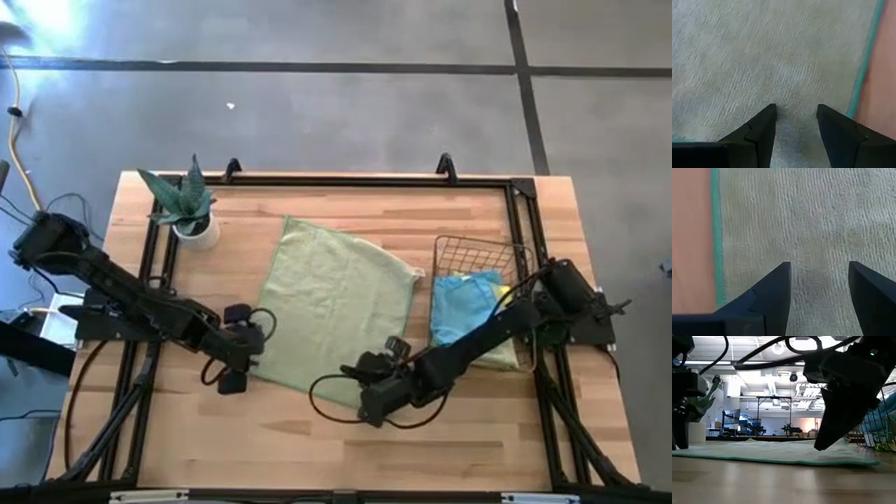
Question: To center the gripper's aim on the hem at pixel x=714, y=201, which vertical direction in the camera picture? Answer in a sentence.
Answer: In the camera picture, the vertical way to aim at the hem at pixel x=714, y=201 is up.

Question: Right or left: which way to slide the gripper toward the hem at pixel x=714, y=201? Answer in a sentence.
Answer: To center on the hem at pixel x=714, y=201, the arm must translate left.

